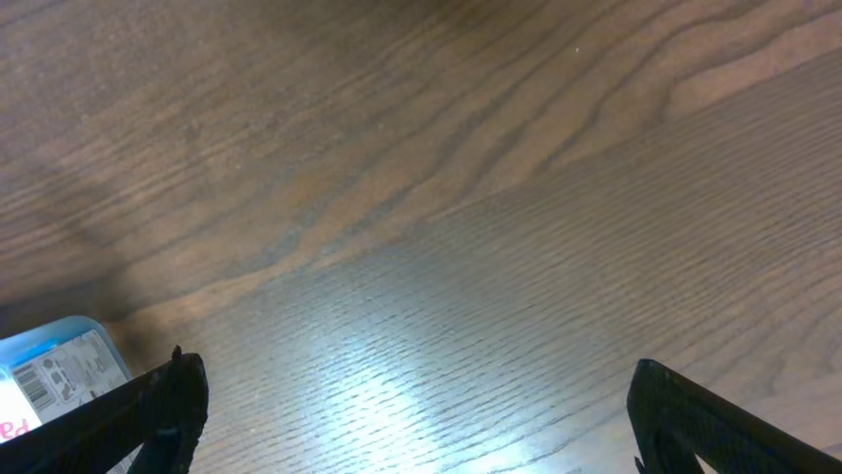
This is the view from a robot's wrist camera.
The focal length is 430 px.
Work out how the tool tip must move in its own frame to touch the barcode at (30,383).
Left 18.8 cm, down 8.0 cm, forward 8.4 cm

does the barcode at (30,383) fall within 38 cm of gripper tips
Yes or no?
Yes

